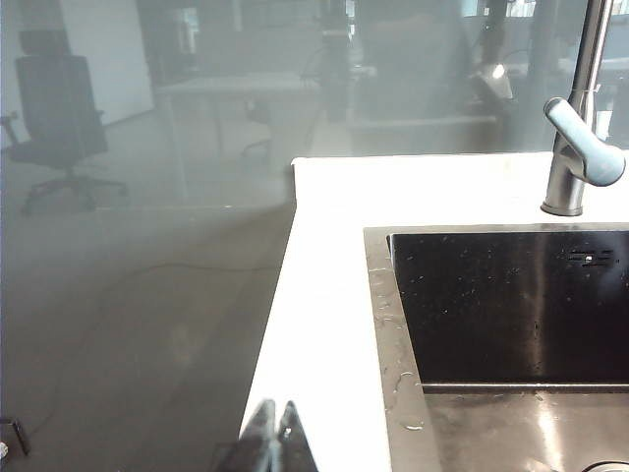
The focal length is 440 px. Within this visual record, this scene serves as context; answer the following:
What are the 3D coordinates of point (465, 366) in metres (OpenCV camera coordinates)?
(0.171, 0.155, 0.537)

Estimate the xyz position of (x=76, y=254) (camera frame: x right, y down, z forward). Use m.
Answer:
(-0.360, 0.025, 0.653)

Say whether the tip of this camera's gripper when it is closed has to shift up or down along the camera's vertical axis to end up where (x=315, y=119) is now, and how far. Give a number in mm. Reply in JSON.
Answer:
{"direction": "up", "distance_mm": 192}

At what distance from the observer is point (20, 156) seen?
1.962ft

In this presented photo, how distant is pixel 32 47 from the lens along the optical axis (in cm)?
54.5

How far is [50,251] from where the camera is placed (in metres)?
0.652

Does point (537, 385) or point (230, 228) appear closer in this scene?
point (537, 385)

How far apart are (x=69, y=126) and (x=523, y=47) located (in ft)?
1.918

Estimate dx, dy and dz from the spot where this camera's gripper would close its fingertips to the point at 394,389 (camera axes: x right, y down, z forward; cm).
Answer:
(5.2, 5.3, 17.0)

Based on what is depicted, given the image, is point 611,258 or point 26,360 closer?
point 611,258

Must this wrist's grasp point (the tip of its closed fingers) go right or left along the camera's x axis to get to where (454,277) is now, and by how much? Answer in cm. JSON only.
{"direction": "right", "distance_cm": 15.6}

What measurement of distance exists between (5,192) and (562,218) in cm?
72.6

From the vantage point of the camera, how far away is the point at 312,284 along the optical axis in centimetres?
39.3

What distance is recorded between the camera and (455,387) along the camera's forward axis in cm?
54.2

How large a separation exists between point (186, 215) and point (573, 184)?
496mm

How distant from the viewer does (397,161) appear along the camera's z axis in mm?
590

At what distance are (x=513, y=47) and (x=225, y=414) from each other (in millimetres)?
705

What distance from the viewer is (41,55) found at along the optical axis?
0.549 metres

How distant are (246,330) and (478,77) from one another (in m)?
0.493

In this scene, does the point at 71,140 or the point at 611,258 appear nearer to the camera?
the point at 611,258

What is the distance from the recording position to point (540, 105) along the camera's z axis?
1.908 ft

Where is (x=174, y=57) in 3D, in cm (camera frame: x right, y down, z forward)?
(-18.3, -22.1, 55.2)

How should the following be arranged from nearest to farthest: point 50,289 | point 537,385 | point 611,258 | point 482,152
point 611,258, point 537,385, point 482,152, point 50,289

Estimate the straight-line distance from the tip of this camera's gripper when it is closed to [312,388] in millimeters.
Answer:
184

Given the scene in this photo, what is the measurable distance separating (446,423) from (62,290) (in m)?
0.574

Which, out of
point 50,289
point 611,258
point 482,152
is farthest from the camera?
point 50,289

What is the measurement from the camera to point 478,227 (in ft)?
1.621
